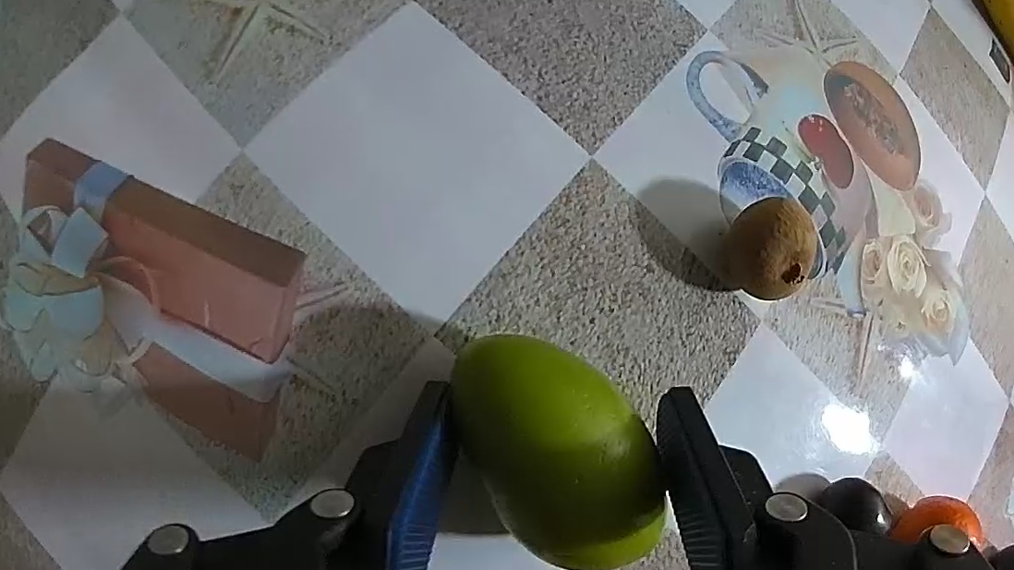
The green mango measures 0.033 metres across.
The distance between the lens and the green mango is 0.098 metres.
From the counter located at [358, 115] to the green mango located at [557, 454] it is 0.093 metres.
